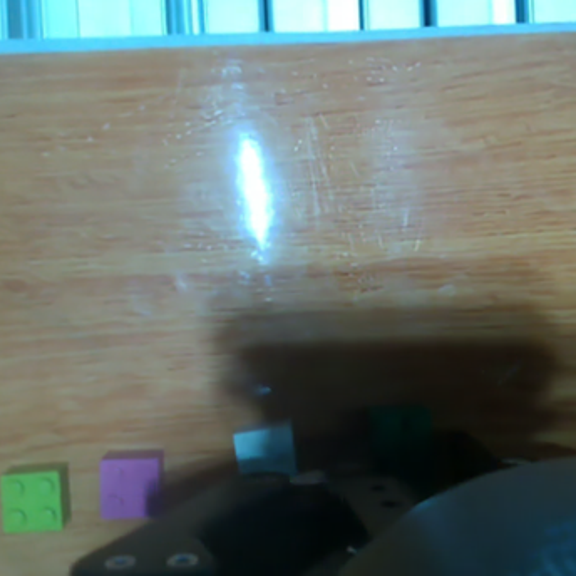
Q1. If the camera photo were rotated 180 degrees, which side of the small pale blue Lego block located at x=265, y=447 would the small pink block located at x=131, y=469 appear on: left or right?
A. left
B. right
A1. B. right

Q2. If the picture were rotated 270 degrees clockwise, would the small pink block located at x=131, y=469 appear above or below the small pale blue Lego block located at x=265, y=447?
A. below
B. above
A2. A. below

